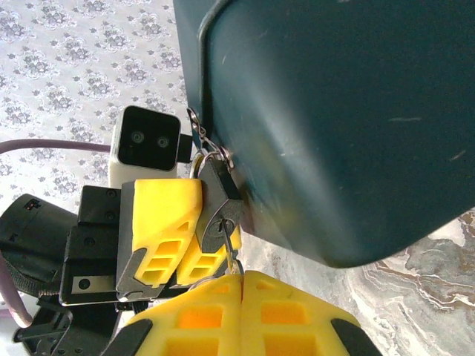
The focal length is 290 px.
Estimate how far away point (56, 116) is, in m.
0.63
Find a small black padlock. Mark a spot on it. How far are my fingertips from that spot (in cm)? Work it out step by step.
Where the fingertips would meet: at (241, 288), depth ≈ 9.3 cm
Small black padlock: at (223, 204), depth ≈ 11.2 cm
Forward = object depth - fingertip depth = 11.2 - 9.3 = 1.9 cm
Right of the fingertips ≈ -0.7 cm
Down from the fingertips ≈ -2.5 cm
Total distance = √(forward² + right² + down²) = √(1.9² + (-0.7)² + (-2.5)²) = 3.2 cm
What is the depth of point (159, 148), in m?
0.21
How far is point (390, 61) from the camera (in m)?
0.05
